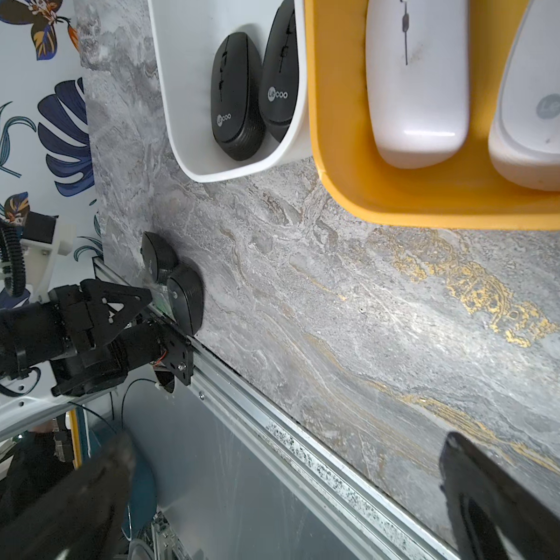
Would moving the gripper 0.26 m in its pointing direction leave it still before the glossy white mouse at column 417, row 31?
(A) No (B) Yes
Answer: (A) No
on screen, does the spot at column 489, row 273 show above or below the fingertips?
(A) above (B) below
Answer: (A) above
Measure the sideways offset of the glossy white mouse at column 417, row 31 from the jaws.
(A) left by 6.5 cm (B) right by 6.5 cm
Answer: (B) right by 6.5 cm
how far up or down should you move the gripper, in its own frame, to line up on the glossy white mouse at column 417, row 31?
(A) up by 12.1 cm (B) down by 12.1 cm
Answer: (A) up by 12.1 cm
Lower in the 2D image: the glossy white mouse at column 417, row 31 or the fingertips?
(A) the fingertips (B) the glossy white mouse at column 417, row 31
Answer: (A) the fingertips
